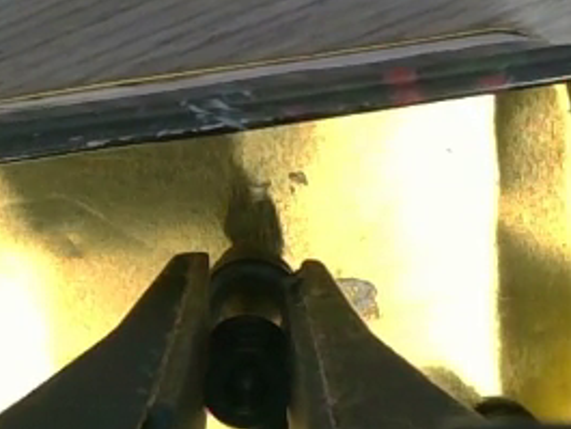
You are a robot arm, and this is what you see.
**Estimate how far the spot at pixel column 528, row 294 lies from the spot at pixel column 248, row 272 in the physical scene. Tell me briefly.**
I get 5.4 cm.

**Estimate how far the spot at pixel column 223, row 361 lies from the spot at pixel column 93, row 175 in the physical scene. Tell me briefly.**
I get 4.8 cm.

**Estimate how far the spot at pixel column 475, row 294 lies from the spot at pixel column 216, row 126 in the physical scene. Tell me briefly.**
I get 7.8 cm.

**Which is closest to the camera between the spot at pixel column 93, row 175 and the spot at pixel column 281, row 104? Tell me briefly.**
The spot at pixel column 281, row 104, I think.

